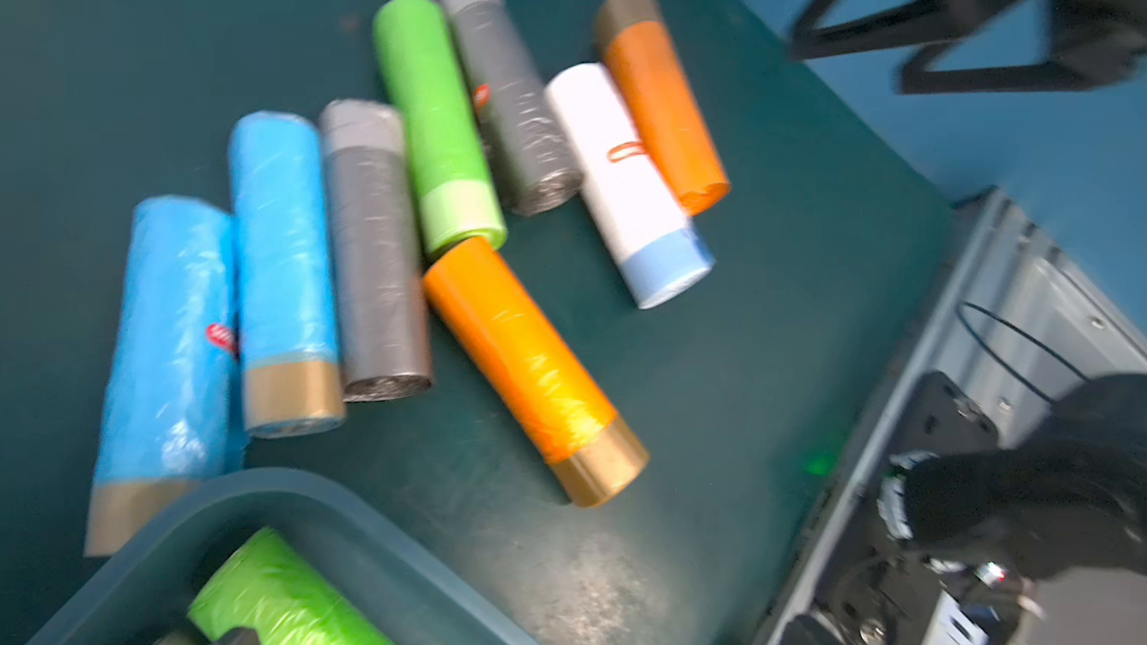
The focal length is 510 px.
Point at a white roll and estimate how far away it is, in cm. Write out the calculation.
Position in the image: (663, 259)
Opposite edges: (559, 73), (680, 291)
Size in the image = √((680 − 559)² + (291 − 73)²) = 249 px
Actual size ≈ 14.5 cm
Distance = focal length × actual size / size in the image = 510 × 14.5 / 249 = 29.7 cm
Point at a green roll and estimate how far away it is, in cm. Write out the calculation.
Position in the image: (456, 196)
Opposite edges: (407, 132), (472, 116)
Size in the image = √((472 − 407)² + (132 − 116)²) = 67 px
Actual size ≈ 3.8 cm
Distance = focal length × actual size / size in the image = 510 × 3.8 / 67 = 28.9 cm
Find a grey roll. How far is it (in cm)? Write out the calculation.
Position in the image: (532, 154)
Opposite edges: (473, 97), (539, 74)
Size in the image = √((539 − 473)² + (97 − 74)²) = 70 px
Actual size ≈ 4.2 cm
Distance = focal length × actual size / size in the image = 510 × 4.2 / 70 = 30.6 cm
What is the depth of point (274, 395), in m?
0.226
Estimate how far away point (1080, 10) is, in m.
0.168
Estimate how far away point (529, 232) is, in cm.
32.6
